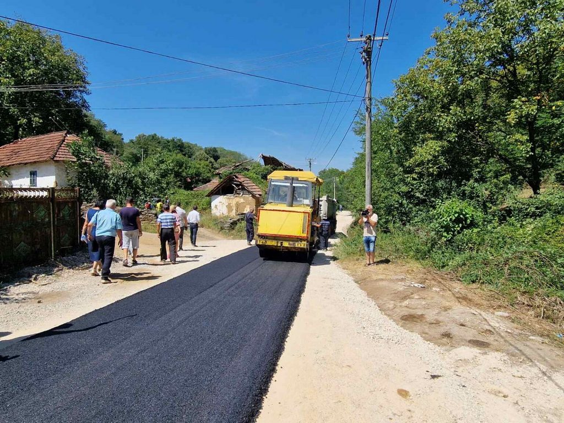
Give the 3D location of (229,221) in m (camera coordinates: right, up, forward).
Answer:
(-3.59, -0.67, 22.89)

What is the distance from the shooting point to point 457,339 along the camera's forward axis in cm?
450

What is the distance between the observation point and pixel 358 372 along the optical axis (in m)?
3.67

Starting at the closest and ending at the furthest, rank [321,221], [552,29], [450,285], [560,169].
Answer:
[450,285] < [552,29] < [560,169] < [321,221]

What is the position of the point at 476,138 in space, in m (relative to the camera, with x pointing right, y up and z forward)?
(6.58, 2.47, 11.24)

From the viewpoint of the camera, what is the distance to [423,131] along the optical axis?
12.4 metres

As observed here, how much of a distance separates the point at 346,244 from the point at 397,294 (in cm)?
668

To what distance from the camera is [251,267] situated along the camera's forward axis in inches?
365

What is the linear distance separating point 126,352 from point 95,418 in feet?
3.74

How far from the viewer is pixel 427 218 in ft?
36.4

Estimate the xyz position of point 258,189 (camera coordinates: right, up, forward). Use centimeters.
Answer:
(-213, 194, 2953)

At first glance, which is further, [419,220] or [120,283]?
[419,220]

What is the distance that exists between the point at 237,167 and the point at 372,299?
34.6m

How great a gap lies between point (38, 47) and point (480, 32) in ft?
92.3

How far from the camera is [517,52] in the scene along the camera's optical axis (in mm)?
9523

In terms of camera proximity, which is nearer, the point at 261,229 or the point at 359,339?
the point at 359,339

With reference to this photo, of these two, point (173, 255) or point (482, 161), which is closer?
point (173, 255)

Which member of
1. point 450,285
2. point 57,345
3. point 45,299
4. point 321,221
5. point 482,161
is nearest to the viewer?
point 57,345

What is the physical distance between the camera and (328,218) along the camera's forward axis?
2273 centimetres

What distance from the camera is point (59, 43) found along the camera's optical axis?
26797mm

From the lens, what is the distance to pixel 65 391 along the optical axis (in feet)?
9.25

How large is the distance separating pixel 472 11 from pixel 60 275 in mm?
13810

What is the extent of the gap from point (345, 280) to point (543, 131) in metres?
7.54
